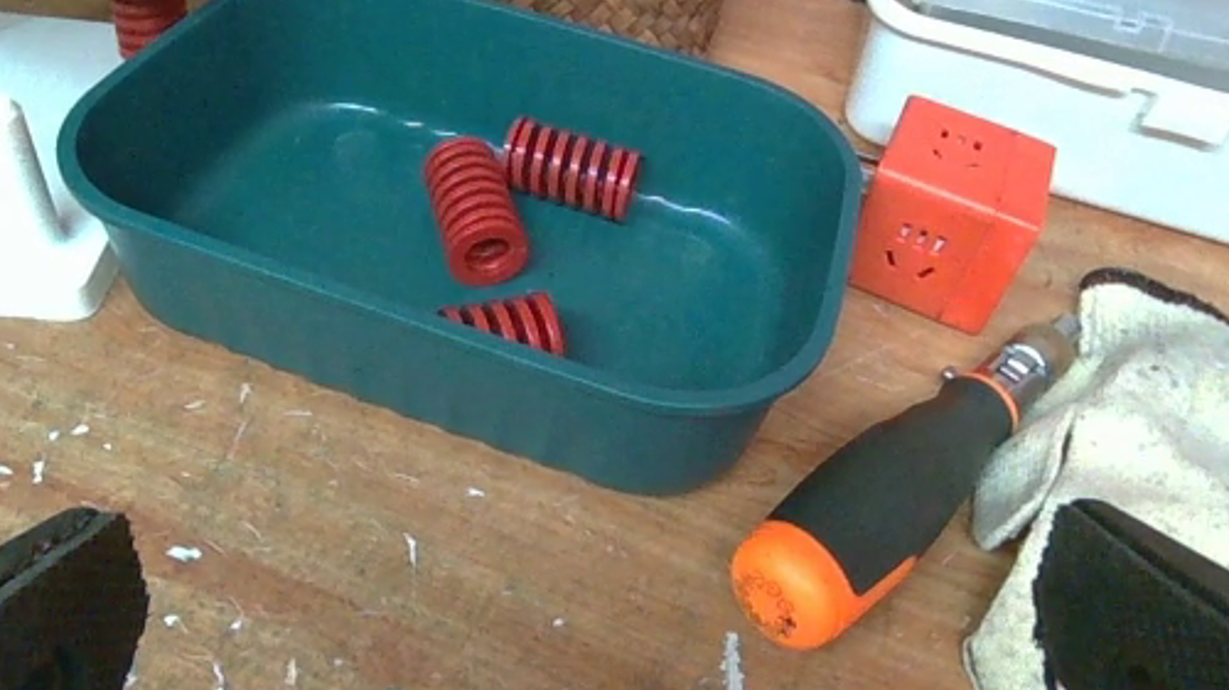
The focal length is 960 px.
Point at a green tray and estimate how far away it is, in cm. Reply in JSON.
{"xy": [613, 399], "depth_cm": 24.3}
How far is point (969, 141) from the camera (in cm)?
35.7
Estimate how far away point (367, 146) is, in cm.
39.9
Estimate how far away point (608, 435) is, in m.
0.262
